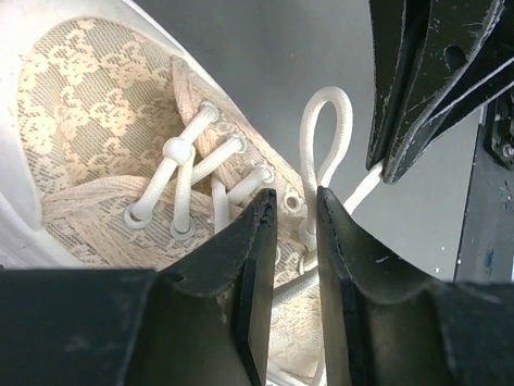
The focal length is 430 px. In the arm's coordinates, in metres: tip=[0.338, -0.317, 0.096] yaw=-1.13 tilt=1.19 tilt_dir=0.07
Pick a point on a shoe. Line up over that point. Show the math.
Shoe: pixel (73, 104)
Where the gripper would land: (285, 199)
Error right in the image ≈ -0.067 m
Error up in the image ≈ 0.029 m
Image right, in the arm's axes = (cos(yaw), sin(yaw)) = (cos(-1.13), sin(-1.13)) = (0.427, -0.904)
Image up, in the arm's axes = (-sin(yaw), cos(yaw)) = (0.904, 0.427)
Move = error right · image right + error up · image up = -0.067 · (0.427, -0.904) + 0.029 · (0.904, 0.427) = (-0.002, 0.073) m
New position = tip + move = (0.338, -0.317) + (-0.002, 0.073) = (0.336, -0.244) m
Length of the move = √((-0.002)² + 0.073²) = 0.073 m
Lined up before the move (within 0.02 m)? 0.073 ≥ 0.02, so no
